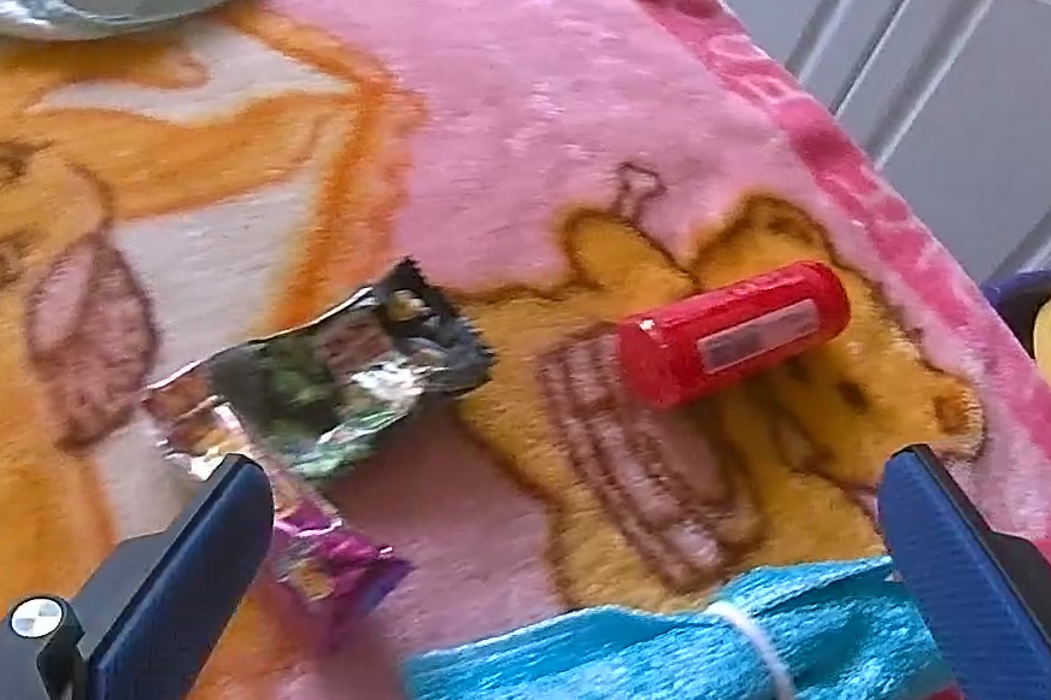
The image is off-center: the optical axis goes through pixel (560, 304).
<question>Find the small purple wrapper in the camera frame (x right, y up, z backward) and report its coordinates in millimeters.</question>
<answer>(-59, -77, -166)</answer>
